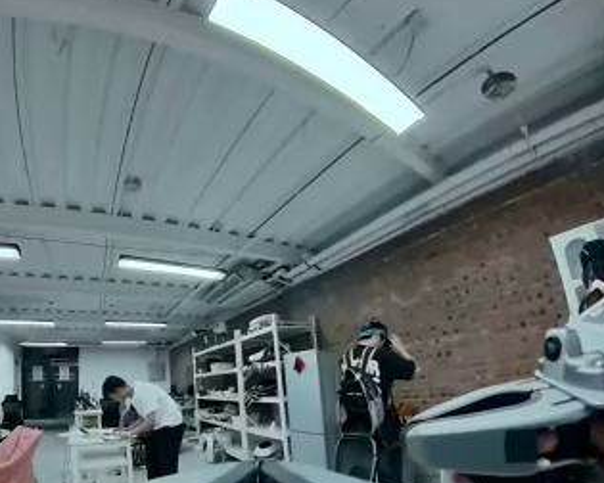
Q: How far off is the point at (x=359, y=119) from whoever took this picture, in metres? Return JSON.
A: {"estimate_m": 1.85}
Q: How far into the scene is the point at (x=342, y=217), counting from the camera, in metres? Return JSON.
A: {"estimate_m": 3.30}
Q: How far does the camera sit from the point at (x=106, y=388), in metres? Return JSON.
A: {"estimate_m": 2.13}
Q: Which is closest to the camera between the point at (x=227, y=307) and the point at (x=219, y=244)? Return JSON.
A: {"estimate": "point at (x=219, y=244)"}
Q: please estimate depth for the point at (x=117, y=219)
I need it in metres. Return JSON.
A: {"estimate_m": 2.51}
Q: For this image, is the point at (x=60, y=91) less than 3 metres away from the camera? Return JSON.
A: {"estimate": true}
